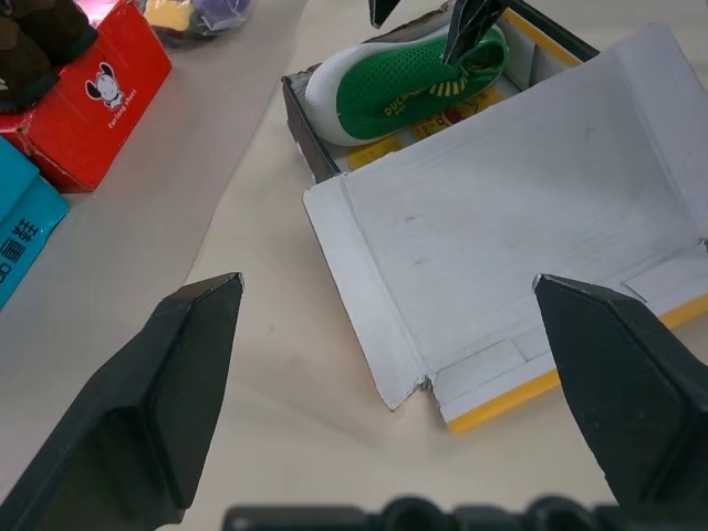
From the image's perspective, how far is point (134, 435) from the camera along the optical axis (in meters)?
0.061

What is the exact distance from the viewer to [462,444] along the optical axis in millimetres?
189

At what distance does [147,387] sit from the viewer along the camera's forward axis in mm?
60

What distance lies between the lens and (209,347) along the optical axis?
0.263ft

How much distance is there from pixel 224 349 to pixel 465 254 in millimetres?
150

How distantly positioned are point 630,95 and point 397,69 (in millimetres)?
127

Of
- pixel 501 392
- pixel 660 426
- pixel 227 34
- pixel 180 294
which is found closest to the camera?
pixel 660 426

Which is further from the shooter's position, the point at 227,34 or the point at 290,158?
the point at 227,34

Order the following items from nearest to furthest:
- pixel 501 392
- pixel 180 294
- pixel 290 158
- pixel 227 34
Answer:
pixel 180 294, pixel 501 392, pixel 290 158, pixel 227 34

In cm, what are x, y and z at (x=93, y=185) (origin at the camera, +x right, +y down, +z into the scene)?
(-22.6, -7.1, 37.6)

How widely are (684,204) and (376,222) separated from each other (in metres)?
0.156

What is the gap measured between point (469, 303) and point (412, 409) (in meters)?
0.057

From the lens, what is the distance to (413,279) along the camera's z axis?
0.695 ft

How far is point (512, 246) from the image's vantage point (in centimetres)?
21.4

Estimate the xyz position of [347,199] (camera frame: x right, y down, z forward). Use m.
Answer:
(-0.003, -0.033, 0.218)

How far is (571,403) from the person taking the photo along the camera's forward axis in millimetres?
90

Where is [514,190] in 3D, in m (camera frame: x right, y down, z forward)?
(0.081, -0.038, 0.221)

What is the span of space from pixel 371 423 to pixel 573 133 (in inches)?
7.16

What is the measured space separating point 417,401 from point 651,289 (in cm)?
12.2

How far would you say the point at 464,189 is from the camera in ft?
0.722

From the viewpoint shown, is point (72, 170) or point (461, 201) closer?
point (461, 201)

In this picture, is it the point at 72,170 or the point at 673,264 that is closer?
the point at 673,264

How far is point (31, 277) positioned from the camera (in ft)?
1.116
